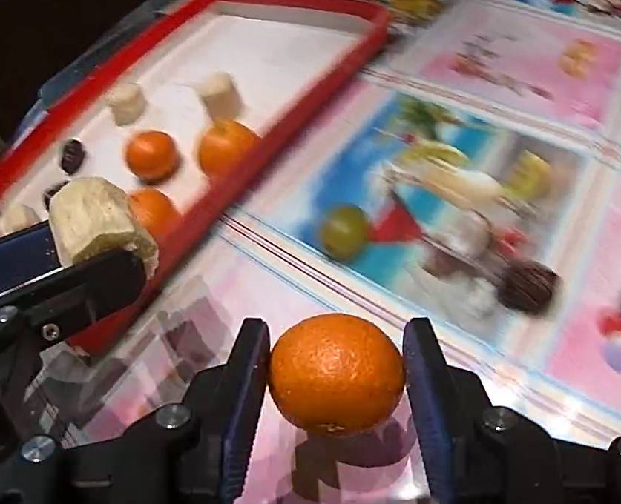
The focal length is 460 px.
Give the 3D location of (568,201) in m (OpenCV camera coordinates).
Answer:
(0.128, -0.023, 0.201)

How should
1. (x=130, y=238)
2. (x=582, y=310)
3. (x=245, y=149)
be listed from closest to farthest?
1. (x=130, y=238)
2. (x=582, y=310)
3. (x=245, y=149)

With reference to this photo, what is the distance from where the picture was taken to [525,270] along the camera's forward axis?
0.173 meters

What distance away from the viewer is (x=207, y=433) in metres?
0.078

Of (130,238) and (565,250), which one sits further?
(565,250)

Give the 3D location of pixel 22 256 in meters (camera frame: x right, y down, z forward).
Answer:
(-0.104, 0.004, 0.141)

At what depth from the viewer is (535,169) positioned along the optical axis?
0.216 meters

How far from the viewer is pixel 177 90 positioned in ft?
1.090

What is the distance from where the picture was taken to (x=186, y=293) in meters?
0.226

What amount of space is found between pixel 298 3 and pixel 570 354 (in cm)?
32.4

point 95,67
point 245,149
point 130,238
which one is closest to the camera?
point 130,238

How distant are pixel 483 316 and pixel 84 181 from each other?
164 millimetres

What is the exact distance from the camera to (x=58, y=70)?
112.2 centimetres

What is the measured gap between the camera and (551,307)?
17.4 centimetres

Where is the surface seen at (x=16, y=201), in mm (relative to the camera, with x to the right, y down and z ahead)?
(-237, -36, 311)

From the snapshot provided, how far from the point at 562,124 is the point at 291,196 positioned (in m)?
0.163

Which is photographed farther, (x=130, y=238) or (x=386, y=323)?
(x=386, y=323)

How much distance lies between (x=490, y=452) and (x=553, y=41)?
0.314 m

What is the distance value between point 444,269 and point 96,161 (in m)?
0.255

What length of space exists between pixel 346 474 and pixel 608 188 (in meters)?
0.186

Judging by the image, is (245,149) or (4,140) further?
(4,140)

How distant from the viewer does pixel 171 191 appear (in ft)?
0.878

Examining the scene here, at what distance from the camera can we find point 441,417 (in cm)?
8.1
